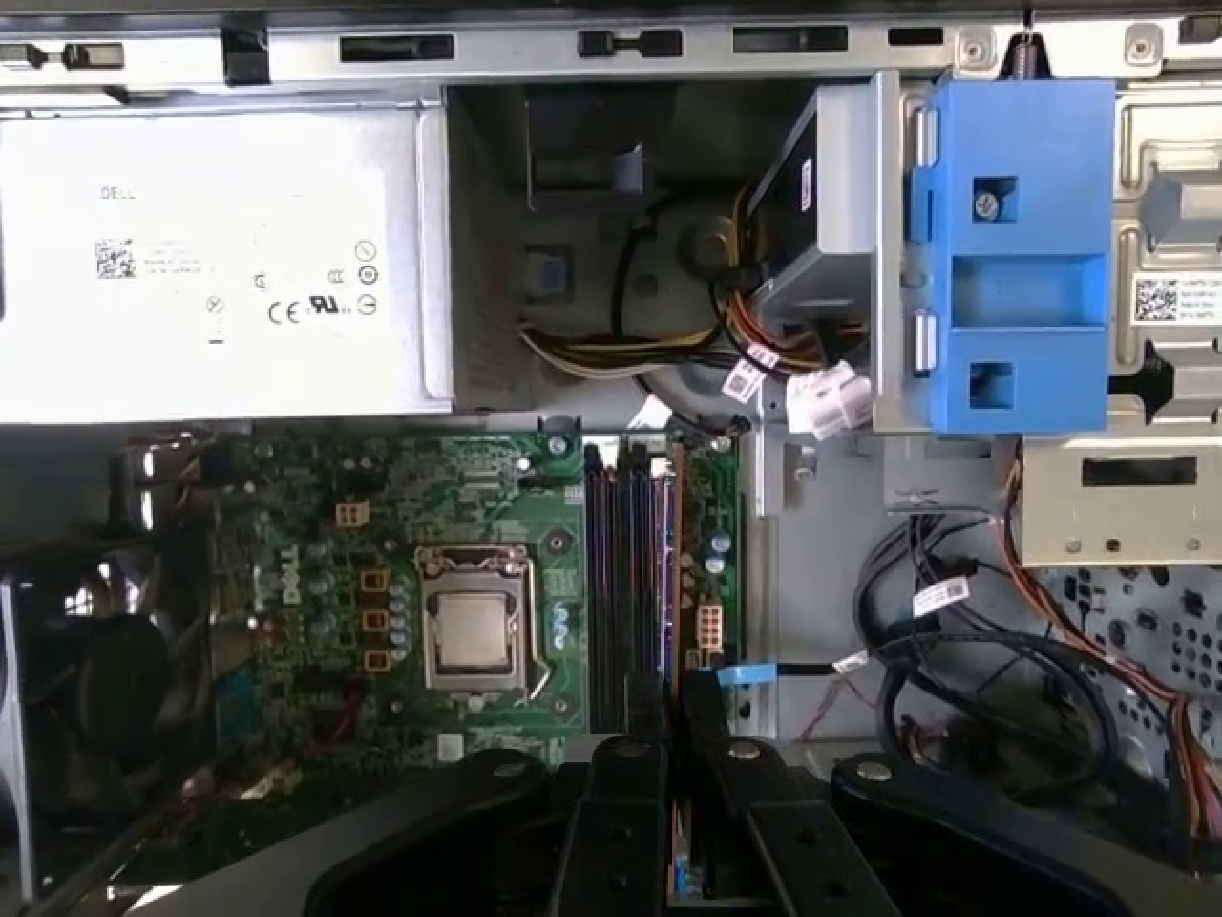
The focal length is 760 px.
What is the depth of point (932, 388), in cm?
18.5
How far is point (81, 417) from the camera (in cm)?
19.4
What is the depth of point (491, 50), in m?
0.176
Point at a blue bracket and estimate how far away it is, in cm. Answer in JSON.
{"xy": [1012, 205], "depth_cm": 17.6}
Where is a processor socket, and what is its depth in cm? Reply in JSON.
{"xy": [478, 597], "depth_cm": 33.7}
